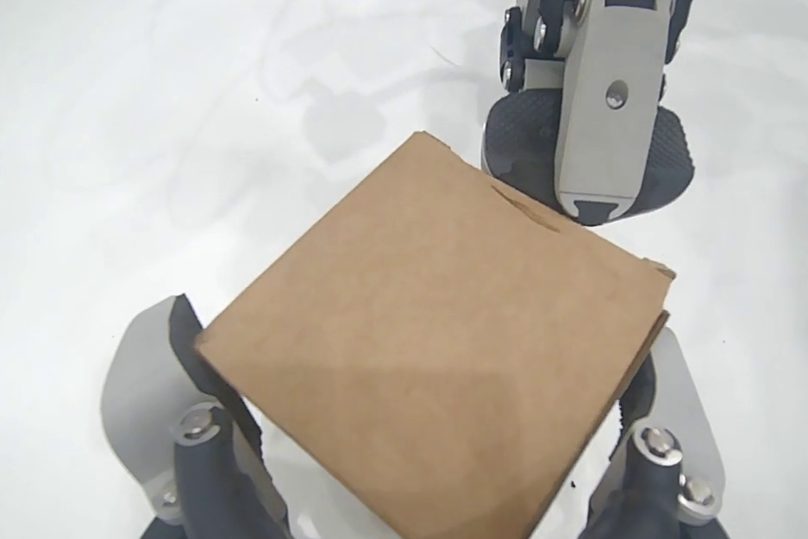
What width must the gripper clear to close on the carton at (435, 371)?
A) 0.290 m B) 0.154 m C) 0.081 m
C) 0.081 m
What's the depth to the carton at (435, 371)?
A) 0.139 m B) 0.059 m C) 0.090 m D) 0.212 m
C) 0.090 m
